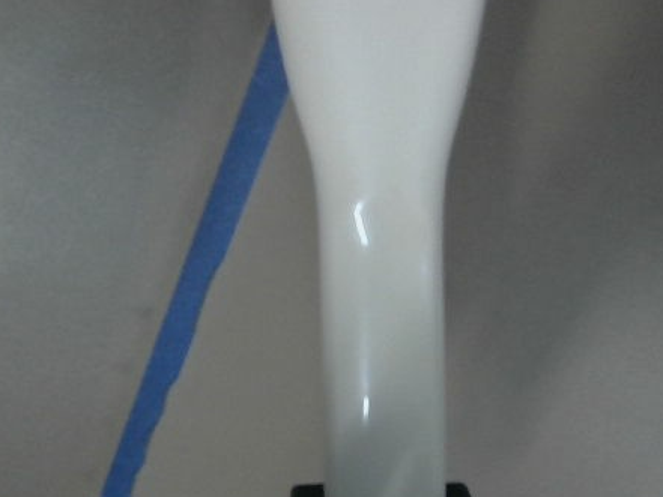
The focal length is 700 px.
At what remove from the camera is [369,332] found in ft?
0.420

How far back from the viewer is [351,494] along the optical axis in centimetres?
13.0

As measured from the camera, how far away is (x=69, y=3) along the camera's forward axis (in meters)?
0.169

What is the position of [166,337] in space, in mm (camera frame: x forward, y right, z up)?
(203, -48, -26)

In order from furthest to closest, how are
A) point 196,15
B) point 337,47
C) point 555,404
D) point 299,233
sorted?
point 555,404 > point 299,233 > point 196,15 > point 337,47

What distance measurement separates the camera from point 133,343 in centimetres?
20.3

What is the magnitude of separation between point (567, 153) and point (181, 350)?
0.123m

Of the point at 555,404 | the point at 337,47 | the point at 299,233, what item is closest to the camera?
the point at 337,47

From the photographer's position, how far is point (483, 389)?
0.217 meters

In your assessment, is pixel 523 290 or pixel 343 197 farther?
pixel 523 290

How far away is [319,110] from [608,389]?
0.147 m

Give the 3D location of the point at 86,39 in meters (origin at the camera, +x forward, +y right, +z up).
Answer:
(0.172, -0.060, 0.051)

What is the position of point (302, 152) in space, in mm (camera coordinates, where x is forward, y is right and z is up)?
(186, -8, 25)

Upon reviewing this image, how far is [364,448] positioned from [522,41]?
0.111 m

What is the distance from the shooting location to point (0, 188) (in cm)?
18.3

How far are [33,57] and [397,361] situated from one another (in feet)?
0.385

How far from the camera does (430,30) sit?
12.2cm

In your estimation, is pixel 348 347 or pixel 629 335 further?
pixel 629 335

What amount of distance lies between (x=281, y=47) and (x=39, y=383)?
0.132 metres

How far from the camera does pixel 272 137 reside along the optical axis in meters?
0.184

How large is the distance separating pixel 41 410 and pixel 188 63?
11.3 cm

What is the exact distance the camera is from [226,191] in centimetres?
18.8
